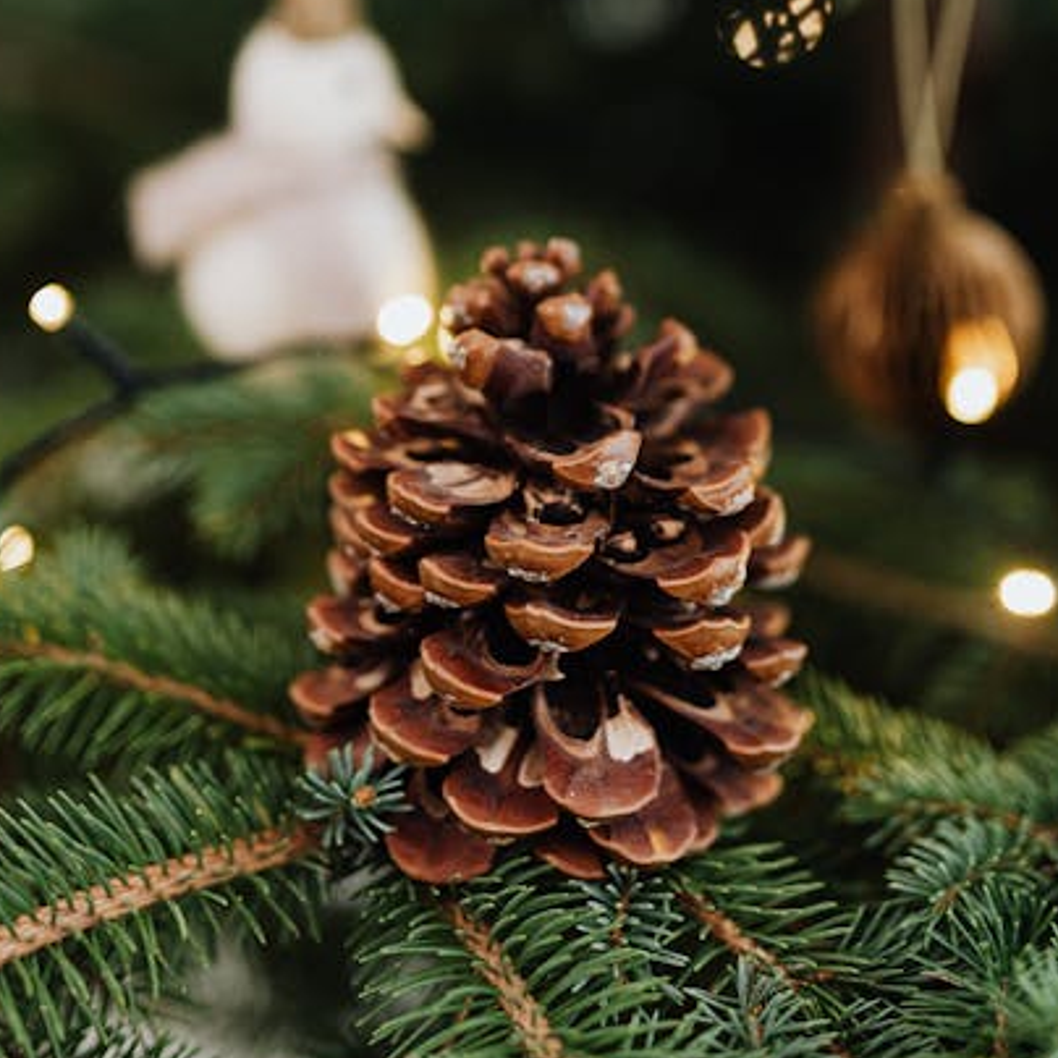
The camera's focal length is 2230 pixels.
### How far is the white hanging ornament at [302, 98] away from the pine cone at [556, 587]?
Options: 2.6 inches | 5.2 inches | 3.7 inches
5.2 inches

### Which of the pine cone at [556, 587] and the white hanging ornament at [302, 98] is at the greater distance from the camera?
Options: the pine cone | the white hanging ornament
the white hanging ornament

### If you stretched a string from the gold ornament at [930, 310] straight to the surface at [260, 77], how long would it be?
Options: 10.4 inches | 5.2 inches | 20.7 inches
5.2 inches

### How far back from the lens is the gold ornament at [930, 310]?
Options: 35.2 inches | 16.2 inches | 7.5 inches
16.2 inches

